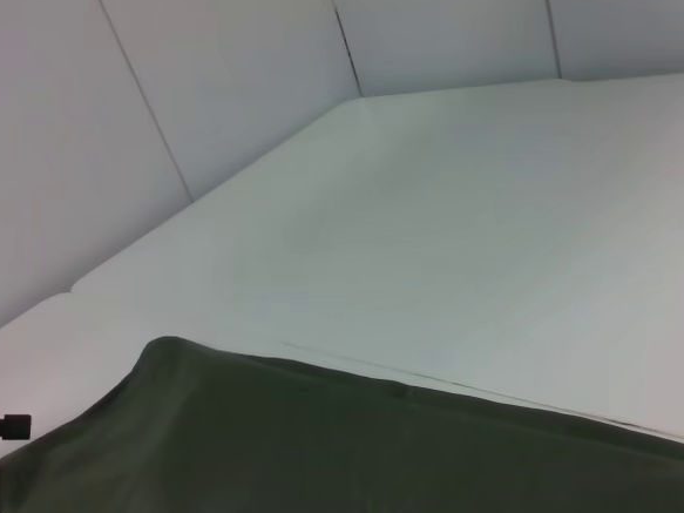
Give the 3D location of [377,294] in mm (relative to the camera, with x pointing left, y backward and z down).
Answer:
(-31, -631, 33)

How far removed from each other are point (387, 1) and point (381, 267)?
0.567 meters

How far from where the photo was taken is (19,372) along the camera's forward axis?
743 millimetres

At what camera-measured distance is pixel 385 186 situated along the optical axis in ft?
2.781

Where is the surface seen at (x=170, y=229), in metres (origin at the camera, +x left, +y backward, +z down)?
(0.233, -0.972, -0.037)

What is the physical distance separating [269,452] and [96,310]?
0.405 meters

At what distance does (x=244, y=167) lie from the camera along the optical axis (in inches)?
44.04

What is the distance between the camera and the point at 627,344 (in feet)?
1.533

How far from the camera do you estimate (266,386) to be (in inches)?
21.90

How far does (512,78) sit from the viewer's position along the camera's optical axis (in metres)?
1.012

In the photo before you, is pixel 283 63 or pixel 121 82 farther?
pixel 283 63

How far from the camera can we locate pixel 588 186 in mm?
679

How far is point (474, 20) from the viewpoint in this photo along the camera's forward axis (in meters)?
1.001

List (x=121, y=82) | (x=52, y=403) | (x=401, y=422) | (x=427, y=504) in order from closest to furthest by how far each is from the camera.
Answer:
(x=427, y=504) < (x=401, y=422) < (x=52, y=403) < (x=121, y=82)

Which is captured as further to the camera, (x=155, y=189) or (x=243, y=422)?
(x=155, y=189)

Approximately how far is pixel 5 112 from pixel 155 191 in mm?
223

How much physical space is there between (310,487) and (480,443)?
0.109 metres

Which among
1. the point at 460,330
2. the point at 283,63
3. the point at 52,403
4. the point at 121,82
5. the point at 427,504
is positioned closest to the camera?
the point at 427,504

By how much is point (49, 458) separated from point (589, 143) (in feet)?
1.962

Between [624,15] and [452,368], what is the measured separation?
1.900 feet

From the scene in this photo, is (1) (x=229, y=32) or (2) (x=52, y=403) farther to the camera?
(1) (x=229, y=32)

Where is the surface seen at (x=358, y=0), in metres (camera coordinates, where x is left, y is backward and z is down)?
(-0.026, -1.116, -0.399)

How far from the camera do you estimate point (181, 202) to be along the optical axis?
105.2 cm
